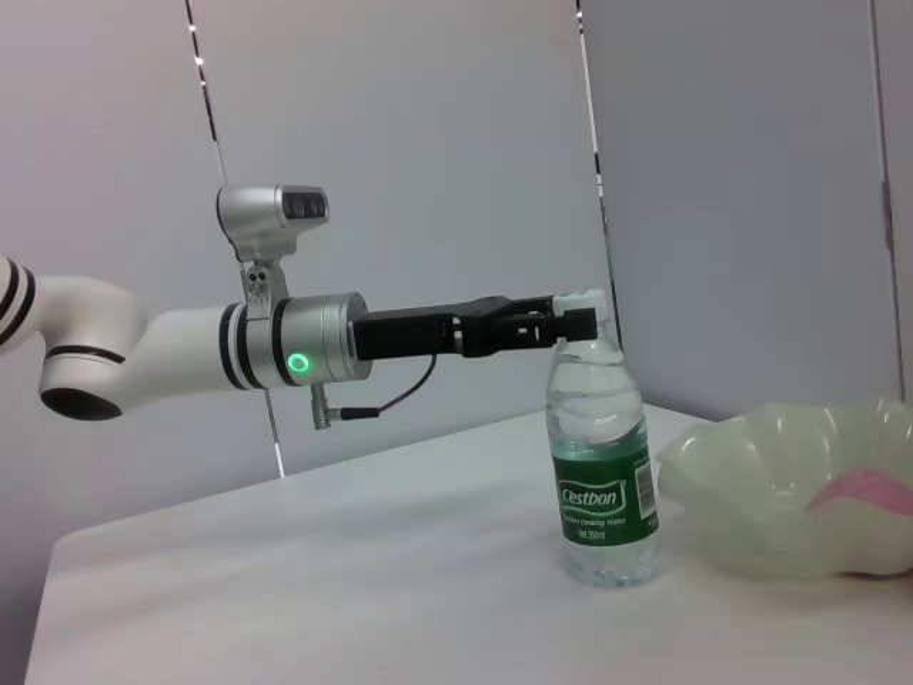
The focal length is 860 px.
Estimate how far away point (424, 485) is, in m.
0.778
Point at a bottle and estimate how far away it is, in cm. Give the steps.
Location: (594, 413)
Edge pixels: (580, 291), (616, 586)
Apparent size = √((616 - 580)² + (586 - 291)²) = 297 px
Actual size ≈ 17.8 cm
Distance = focal length · actual size / apparent size = 860 · 17.8 / 297 = 51.5 cm
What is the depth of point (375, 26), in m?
0.886
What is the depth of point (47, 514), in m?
0.821
